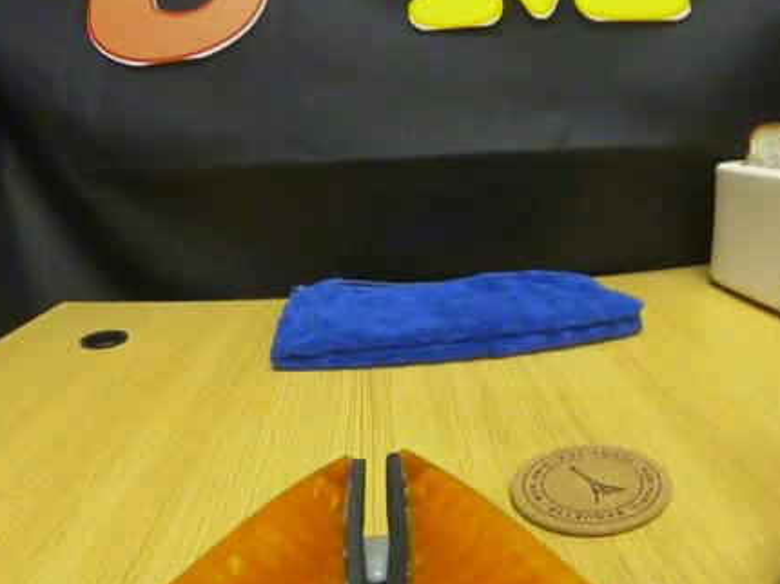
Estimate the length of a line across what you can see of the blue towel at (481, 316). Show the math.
Real size: about 33.4 cm
Edges: (278, 326), (639, 309)
Size in pixels = sqrt((639 - 278)^2 + (326 - 309)^2) = 361 px
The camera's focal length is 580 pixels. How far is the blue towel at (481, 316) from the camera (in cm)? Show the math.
Distance = focal length * real size / size in pixels = 580 * 33.4 / 361 = 53.7 cm
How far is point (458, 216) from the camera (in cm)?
66.2
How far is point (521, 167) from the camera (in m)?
0.639
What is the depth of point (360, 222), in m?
0.678
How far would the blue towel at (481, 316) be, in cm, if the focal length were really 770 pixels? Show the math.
Distance = focal length * real size / size in pixels = 770 * 33.4 / 361 = 71.2 cm
